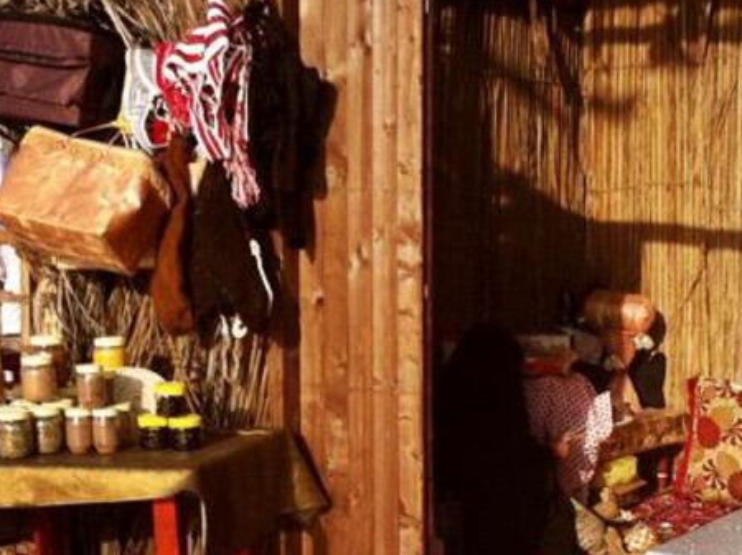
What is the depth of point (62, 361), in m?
5.168
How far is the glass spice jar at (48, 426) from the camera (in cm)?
482.8
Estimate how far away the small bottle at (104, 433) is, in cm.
479.3
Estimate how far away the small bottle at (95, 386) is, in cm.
487.1
